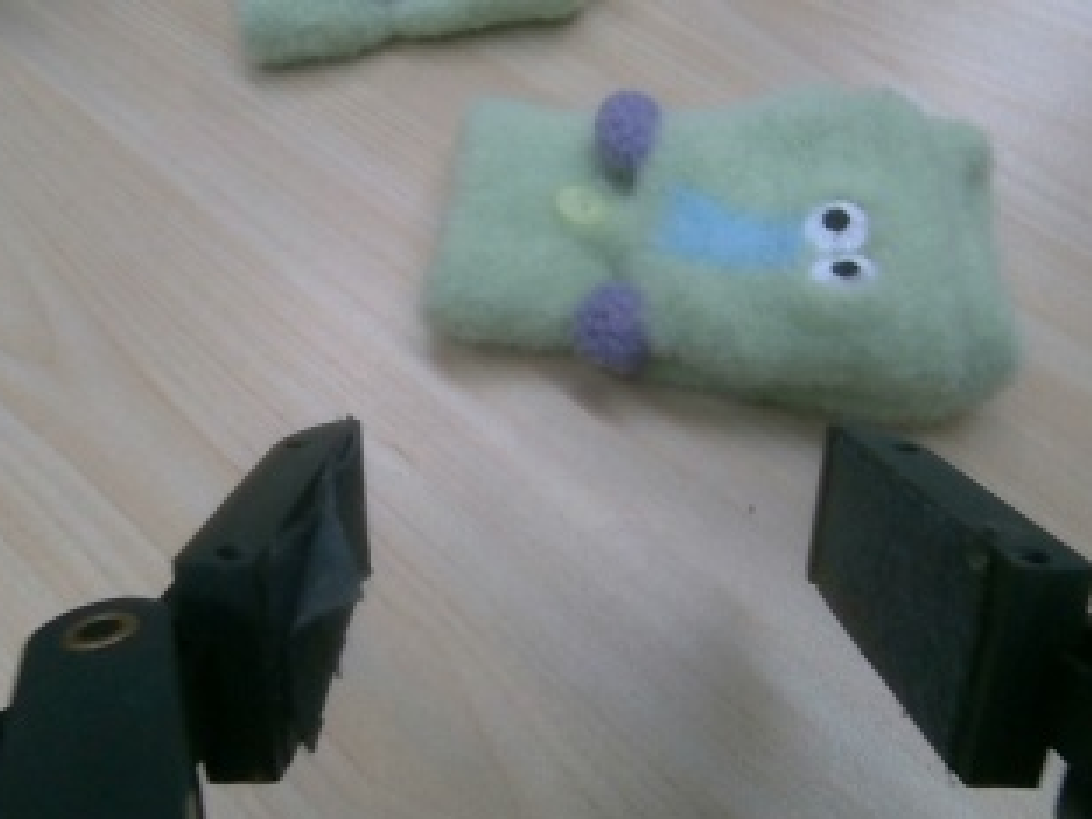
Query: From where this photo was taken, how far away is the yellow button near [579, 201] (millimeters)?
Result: Depth: 151 mm.
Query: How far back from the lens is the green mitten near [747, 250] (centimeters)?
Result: I'd say 13.9 cm.
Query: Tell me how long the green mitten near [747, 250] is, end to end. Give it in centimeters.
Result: 10.5 cm.
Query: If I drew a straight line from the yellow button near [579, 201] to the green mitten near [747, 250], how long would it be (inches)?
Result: That's roughly 1.4 in.
